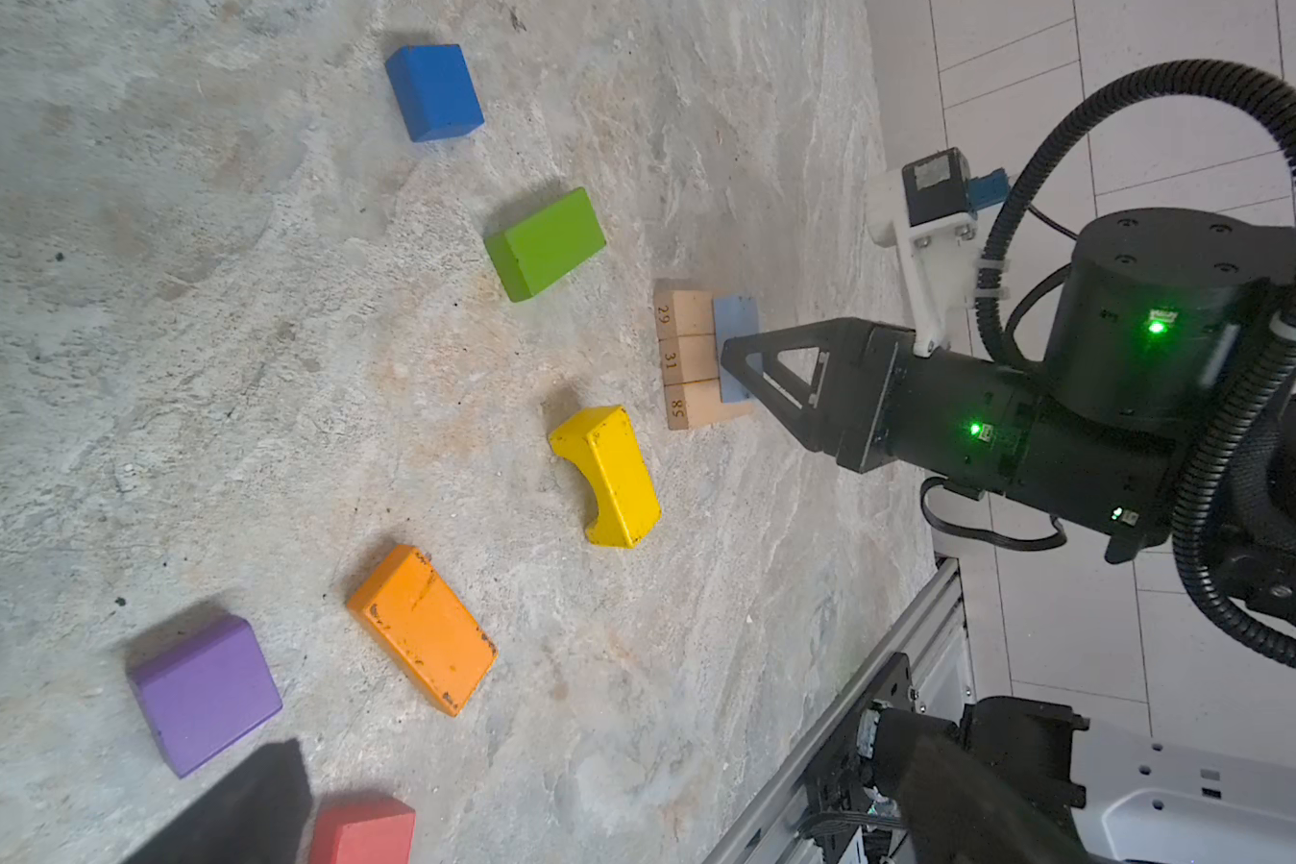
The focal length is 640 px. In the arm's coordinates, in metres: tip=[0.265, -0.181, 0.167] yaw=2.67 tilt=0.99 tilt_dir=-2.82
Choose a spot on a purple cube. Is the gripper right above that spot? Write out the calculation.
Purple cube: at (207, 690)
Spot straight below the gripper: (240, 654)
Gap right in the image ≈ -0.008 m
Gap up in the image ≈ -0.007 m
Image right, in the arm's axes = (cos(yaw), sin(yaw)) = (cos(2.67), sin(2.67)) = (-0.891, 0.454)
Image up, in the arm's axes = (-sin(yaw), cos(yaw)) = (-0.454, -0.891)
Move = gap right × image right + gap up × image up = -0.008 × (-0.891, 0.454) + (-0.007) × (-0.454, -0.891) = (0.010, 0.003) m
Target = tip + move = (0.265, -0.181) + (0.010, 0.003) = (0.275, -0.178) m
Distance to move = √(0.010² + 0.003²) = 0.010 m
Lined up (within 0.02 m)? 0.010 < 0.02, so yes
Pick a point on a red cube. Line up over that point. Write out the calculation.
Red cube: at (366, 830)
Spot straight below the gripper: (240, 654)
Gap right in the image ≈ 0.046 m
Gap up in the image ≈ -0.059 m
Image right, in the arm's axes = (cos(yaw), sin(yaw)) = (cos(2.67), sin(2.67)) = (-0.891, 0.454)
Image up, in the arm's axes = (-sin(yaw), cos(yaw)) = (-0.454, -0.891)
Move = gap right × image right + gap up × image up = 0.046 × (-0.891, 0.454) + (-0.059) × (-0.454, -0.891) = (-0.014, 0.073) m
Target = tip + move = (0.265, -0.181) + (-0.014, 0.073) = (0.251, -0.108) m
Distance to move = √((-0.014)² + 0.073²) = 0.074 m
Already lined up (within 0.02 m)? 0.074 ≥ 0.02, so no
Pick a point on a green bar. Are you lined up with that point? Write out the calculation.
Green bar: at (539, 250)
Spot straight below the gripper: (240, 654)
Gap right in the image ≈ 0.109 m
Gap up in the image ≈ 0.149 m
Image right, in the arm's axes = (cos(yaw), sin(yaw)) = (cos(2.67), sin(2.67)) = (-0.891, 0.454)
Image up, in the arm's axes = (-sin(yaw), cos(yaw)) = (-0.454, -0.891)
Move = gap right × image right + gap up × image up = 0.109 × (-0.891, 0.454) + 0.149 × (-0.454, -0.891) = (-0.165, -0.083) m
Target = tip + move = (0.265, -0.181) + (-0.165, -0.083) = (0.100, -0.264) m
Distance to move = √((-0.165)² + (-0.083)²) = 0.185 m
Lined up (within 0.02 m)? 0.185 ≥ 0.02, so no
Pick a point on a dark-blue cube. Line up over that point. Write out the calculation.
Dark-blue cube: at (430, 77)
Spot straight below the gripper: (240, 654)
Gap right in the image ≈ 0.050 m
Gap up in the image ≈ 0.199 m
Image right, in the arm's axes = (cos(yaw), sin(yaw)) = (cos(2.67), sin(2.67)) = (-0.891, 0.454)
Image up, in the arm's axes = (-sin(yaw), cos(yaw)) = (-0.454, -0.891)
Move = gap right × image right + gap up × image up = 0.050 × (-0.891, 0.454) + 0.199 × (-0.454, -0.891) = (-0.135, -0.155) m
Target = tip + move = (0.265, -0.181) + (-0.135, -0.155) = (0.130, -0.336) m
Distance to move = √((-0.135)² + (-0.155)²) = 0.206 m
Already lined up (within 0.02 m)? 0.206 ≥ 0.02, so no
